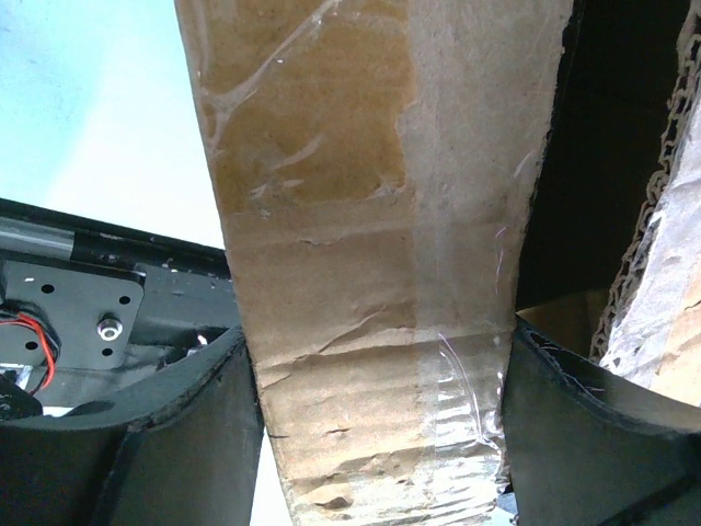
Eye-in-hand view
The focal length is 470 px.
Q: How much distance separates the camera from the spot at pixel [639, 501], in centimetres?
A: 6.1 cm
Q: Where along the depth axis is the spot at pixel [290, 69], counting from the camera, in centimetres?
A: 7.4 cm
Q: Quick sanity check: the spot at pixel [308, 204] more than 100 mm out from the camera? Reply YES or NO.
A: NO
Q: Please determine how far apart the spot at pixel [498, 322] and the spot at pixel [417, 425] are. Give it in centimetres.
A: 3.4 cm
